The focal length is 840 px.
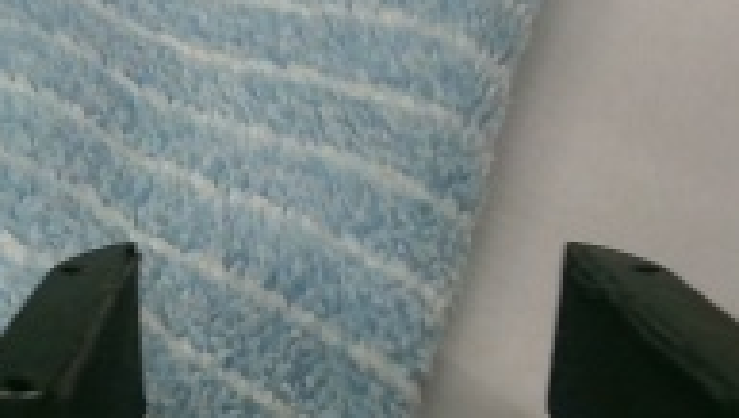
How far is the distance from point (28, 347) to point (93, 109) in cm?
9.0

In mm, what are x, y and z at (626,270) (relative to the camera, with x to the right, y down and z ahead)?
(27, 7, 93)

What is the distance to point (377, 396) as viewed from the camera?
130 mm

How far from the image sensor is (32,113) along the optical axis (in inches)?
5.96

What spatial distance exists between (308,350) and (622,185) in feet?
0.210

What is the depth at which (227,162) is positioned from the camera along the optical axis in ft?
0.499

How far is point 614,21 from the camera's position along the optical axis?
176mm

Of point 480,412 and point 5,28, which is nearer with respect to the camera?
point 480,412

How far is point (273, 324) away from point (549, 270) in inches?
1.89

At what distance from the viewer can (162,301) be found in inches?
5.12

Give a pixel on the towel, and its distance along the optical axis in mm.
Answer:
(193, 116), 158 mm

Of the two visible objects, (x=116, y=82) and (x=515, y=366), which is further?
(x=116, y=82)

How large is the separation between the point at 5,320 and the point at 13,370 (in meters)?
0.067

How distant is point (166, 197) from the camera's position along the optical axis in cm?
14.8

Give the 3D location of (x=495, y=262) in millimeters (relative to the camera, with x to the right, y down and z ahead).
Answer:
(21, 9, 147)

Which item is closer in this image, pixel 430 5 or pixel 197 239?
pixel 197 239

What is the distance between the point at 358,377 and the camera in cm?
13.1

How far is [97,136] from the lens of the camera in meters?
0.154
